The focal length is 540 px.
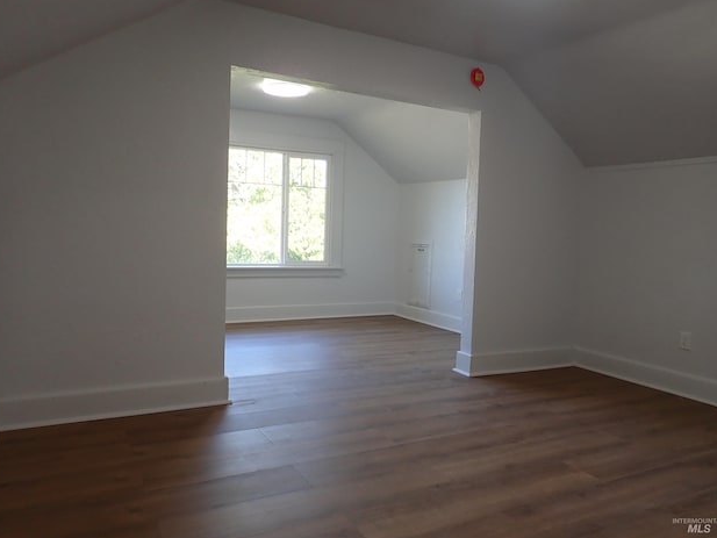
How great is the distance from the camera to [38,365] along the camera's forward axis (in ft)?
8.99

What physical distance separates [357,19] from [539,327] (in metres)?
2.72

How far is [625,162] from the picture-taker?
414 centimetres

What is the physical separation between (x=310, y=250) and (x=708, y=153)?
4.25 m

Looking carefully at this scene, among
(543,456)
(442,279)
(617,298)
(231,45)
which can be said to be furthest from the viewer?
(442,279)

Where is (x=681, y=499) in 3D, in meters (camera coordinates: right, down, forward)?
(1.35, 0.96, 2.25)

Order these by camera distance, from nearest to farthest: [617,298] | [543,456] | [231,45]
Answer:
1. [543,456]
2. [231,45]
3. [617,298]

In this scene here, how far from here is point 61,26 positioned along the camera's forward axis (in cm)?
227

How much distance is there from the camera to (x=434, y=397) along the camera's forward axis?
3500 millimetres

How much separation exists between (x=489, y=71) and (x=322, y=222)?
3157 millimetres

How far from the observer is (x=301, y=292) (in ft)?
21.4

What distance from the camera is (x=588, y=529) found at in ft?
6.54

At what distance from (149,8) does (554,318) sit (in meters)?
3.63

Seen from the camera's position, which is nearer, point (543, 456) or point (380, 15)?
point (543, 456)

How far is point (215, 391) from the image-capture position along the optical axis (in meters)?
3.18

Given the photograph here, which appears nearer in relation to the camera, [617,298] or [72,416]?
[72,416]

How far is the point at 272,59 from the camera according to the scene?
3223 millimetres

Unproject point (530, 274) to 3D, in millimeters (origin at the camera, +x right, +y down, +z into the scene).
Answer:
(1370, 46, 4282)

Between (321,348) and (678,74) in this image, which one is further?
(321,348)

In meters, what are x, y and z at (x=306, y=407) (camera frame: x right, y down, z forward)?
(-0.31, 0.83, 3.23)

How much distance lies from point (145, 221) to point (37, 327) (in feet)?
2.49

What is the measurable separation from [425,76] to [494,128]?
2.29ft

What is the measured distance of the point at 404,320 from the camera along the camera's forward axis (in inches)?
262
